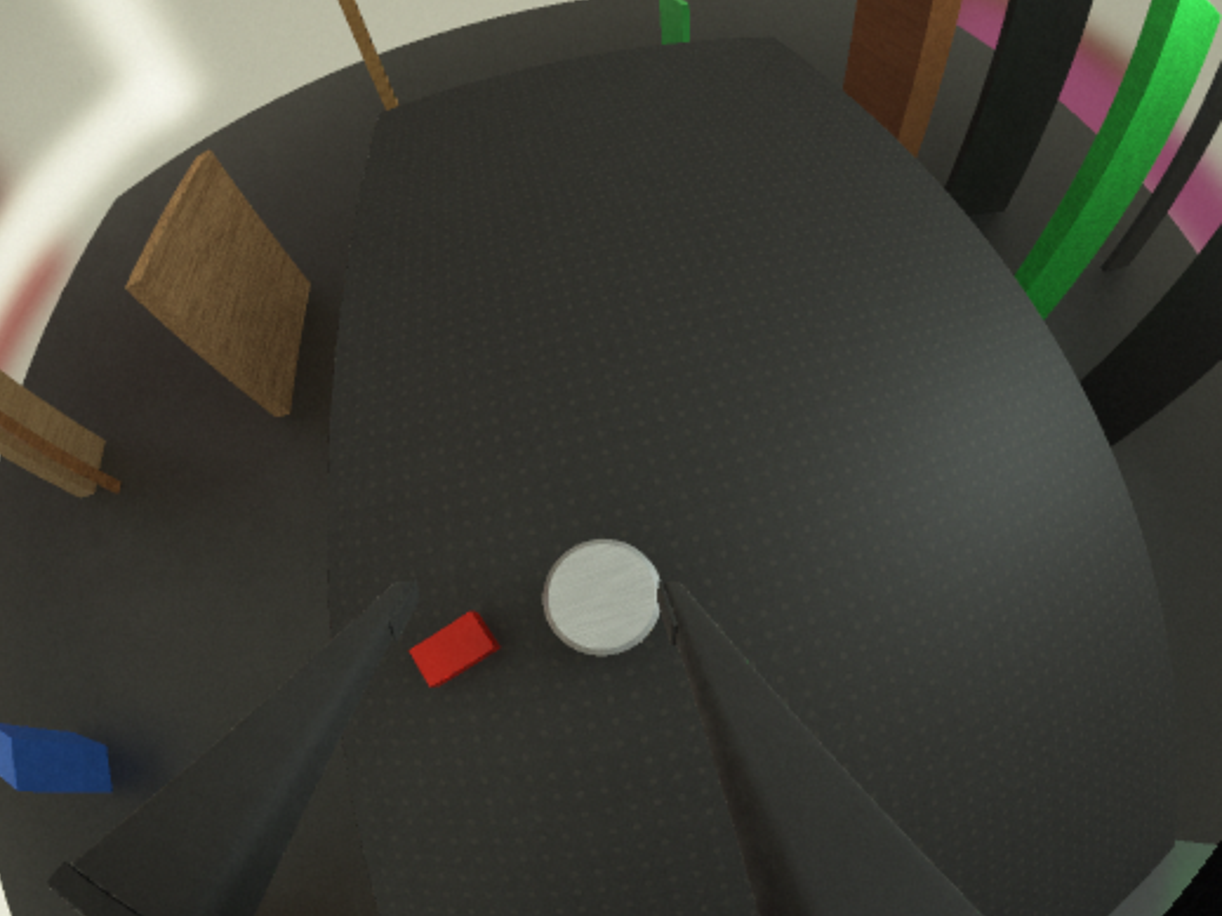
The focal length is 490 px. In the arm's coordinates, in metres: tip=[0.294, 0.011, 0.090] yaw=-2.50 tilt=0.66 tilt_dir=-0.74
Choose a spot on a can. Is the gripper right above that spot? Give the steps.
Can: at (601, 596)
Going straight down, the gripper lands at: (595, 621)
Offset right in the image ≈ 0.004 m
Offset up in the image ≈ 0.015 m
Image right, in the arm's axes = (cos(yaw), sin(yaw)) = (cos(-2.50), sin(-2.50)) = (-0.801, -0.598)
Image up, in the arm's axes = (-sin(yaw), cos(yaw)) = (0.598, -0.801)
Move = offset right × image right + offset up × image up = 0.004 × (-0.801, -0.598) + 0.015 × (0.598, -0.801) = (0.006, -0.014) m
Target = tip + move = (0.294, 0.011) + (0.006, -0.014) = (0.300, -0.003) m
Distance to move = √(0.006² + (-0.014)²) = 0.015 m
Lined up (within 0.02 m)? 0.015 < 0.02, so yes
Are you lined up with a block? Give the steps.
Block: at (455, 648)
Going straight down, the gripper lands at: (595, 621)
Offset right in the image ≈ -0.124 m
Offset up in the image ≈ -0.020 m
Image right, in the arm's axes = (cos(yaw), sin(yaw)) = (cos(-2.50), sin(-2.50)) = (-0.801, -0.598)
Image up, in the arm's axes = (-sin(yaw), cos(yaw)) = (0.598, -0.801)
Move = offset right × image right + offset up × image up = -0.124 × (-0.801, -0.598) + (-0.020) × (0.598, -0.801) = (0.087, 0.090) m
Target = tip + move = (0.294, 0.011) + (0.087, 0.090) = (0.381, 0.101) m
Distance to move = √(0.087² + 0.090²) = 0.125 m
Lined up (within 0.02 m)? 0.125 ≥ 0.02, so no
